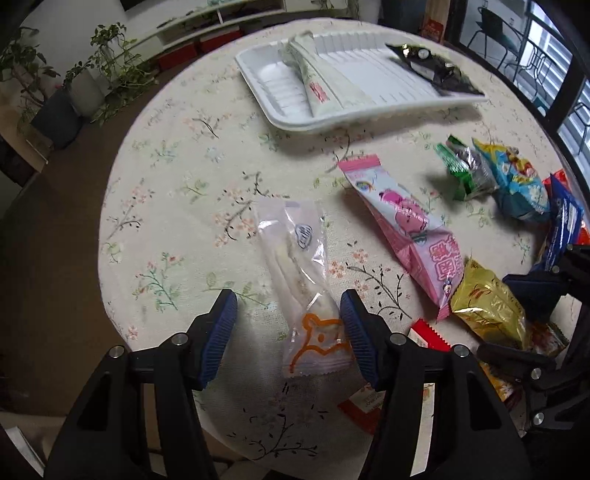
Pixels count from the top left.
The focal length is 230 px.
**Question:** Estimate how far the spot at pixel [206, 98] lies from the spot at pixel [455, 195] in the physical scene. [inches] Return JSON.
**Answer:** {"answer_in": 11.7}

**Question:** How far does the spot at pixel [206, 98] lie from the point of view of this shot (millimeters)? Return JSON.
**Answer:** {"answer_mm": 240}

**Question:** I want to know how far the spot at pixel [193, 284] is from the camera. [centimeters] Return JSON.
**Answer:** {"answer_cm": 14.9}

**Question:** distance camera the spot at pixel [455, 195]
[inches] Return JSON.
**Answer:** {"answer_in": 5.8}

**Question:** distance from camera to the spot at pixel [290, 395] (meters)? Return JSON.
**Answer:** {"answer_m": 0.115}

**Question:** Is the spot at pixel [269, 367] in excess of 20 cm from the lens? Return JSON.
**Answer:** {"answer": false}

